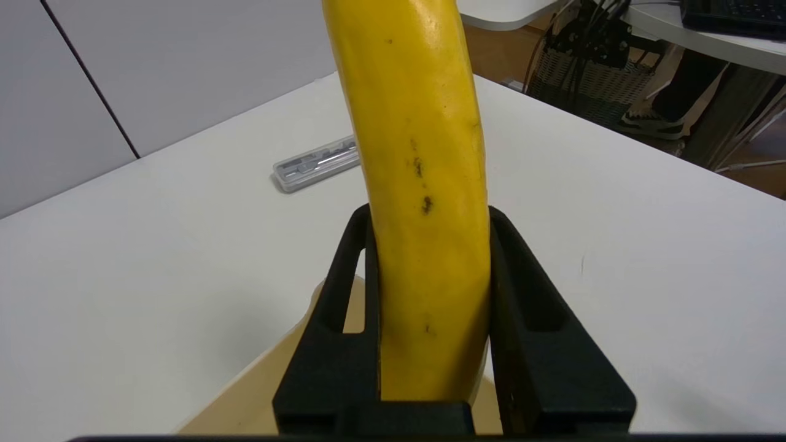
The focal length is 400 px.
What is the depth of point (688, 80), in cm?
150.4
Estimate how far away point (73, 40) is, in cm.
34.5
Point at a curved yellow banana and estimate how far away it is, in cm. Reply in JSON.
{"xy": [396, 37], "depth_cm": 8.4}
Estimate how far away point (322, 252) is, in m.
0.337
